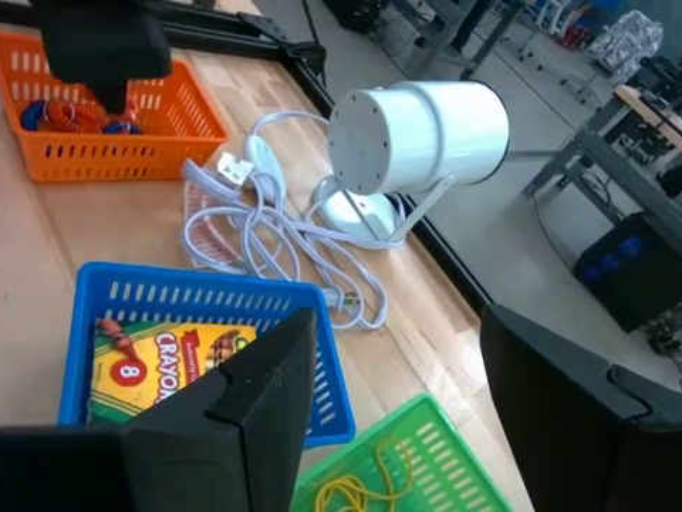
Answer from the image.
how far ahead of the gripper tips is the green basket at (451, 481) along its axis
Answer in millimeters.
Around 147 mm
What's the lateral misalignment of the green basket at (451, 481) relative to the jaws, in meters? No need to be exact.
Right: 0.05 m
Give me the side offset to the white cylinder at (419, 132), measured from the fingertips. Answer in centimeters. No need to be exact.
Right: 3 cm
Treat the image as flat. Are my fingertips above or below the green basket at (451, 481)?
Above
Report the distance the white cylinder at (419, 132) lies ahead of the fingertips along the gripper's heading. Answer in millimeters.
Around 303 mm
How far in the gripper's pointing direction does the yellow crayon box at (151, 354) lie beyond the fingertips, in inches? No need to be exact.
Around 5 in
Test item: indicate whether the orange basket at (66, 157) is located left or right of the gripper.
Left
